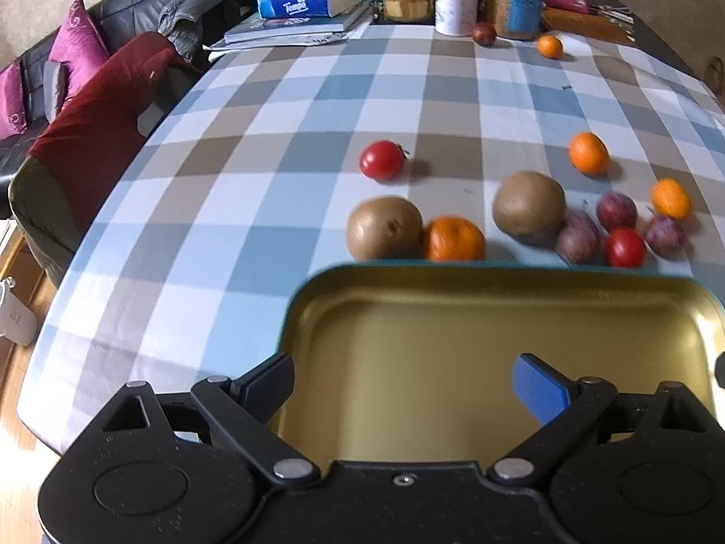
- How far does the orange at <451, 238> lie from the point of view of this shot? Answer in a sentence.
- Its depth is about 24.0 cm.
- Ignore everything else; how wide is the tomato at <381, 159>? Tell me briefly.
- Somewhere near 3.6 cm.
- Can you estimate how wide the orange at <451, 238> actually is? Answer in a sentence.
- My estimate is 4.1 cm.
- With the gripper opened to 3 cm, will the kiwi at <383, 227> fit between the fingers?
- No
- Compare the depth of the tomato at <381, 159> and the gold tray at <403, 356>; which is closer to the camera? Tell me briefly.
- Looks like the gold tray.
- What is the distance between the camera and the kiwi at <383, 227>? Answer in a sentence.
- It's about 22.9 cm away.
